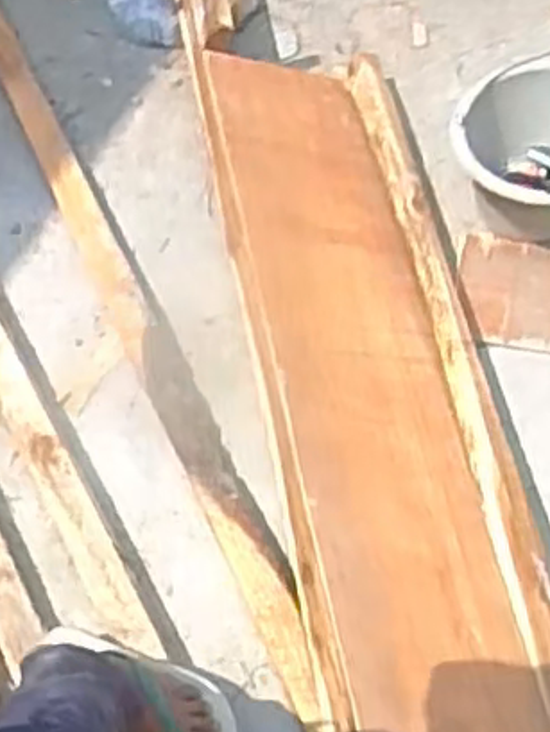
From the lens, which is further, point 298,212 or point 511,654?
point 298,212

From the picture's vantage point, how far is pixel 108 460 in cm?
155.1

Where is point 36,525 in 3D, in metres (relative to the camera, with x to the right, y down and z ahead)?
(-0.337, 0.225, 1.484)

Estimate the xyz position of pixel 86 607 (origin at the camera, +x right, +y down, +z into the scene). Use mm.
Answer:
(-252, 324, 1400)

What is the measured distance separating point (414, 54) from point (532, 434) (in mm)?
802

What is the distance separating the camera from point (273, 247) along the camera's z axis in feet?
5.24

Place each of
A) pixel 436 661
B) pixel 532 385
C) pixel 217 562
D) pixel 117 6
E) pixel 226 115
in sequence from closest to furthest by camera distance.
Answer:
pixel 436 661, pixel 217 562, pixel 532 385, pixel 226 115, pixel 117 6

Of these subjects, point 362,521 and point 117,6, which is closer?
point 362,521

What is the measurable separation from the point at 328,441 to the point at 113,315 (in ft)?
1.61

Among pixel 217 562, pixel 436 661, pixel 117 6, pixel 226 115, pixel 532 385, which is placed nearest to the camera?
pixel 436 661

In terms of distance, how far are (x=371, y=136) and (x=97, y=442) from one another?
68.2 centimetres

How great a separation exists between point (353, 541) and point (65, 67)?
4.003 feet

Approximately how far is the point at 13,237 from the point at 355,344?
2.058ft

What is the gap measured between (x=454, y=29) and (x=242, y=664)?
1.24 metres

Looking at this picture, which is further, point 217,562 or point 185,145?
point 185,145

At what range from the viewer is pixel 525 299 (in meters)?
1.70

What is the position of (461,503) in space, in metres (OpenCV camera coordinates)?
(0.246, 0.184, 1.425)

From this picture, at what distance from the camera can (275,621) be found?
4.586ft

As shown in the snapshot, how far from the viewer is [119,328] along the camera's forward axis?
66.93 inches

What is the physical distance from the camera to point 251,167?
66.99 inches

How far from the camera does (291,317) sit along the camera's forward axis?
59.08 inches

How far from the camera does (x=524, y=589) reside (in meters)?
1.35

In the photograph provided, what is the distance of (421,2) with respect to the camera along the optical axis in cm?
208.0
